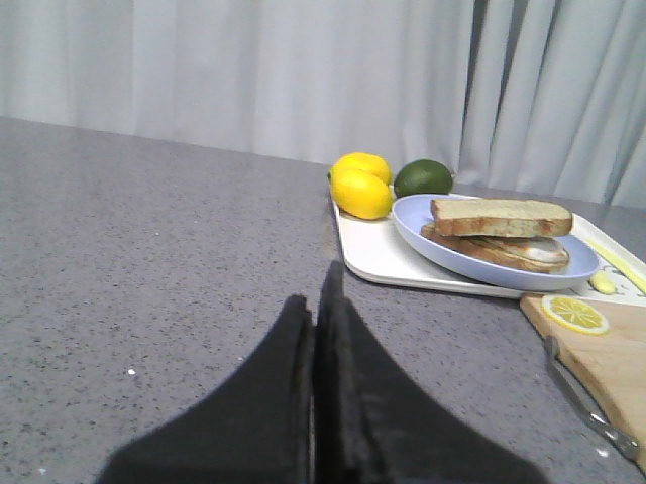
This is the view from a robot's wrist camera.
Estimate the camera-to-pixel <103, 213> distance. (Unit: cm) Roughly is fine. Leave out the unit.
52
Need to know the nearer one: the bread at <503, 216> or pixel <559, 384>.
pixel <559, 384>
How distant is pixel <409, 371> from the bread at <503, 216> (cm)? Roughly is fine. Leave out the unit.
21
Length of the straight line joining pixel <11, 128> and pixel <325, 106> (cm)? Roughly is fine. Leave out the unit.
46
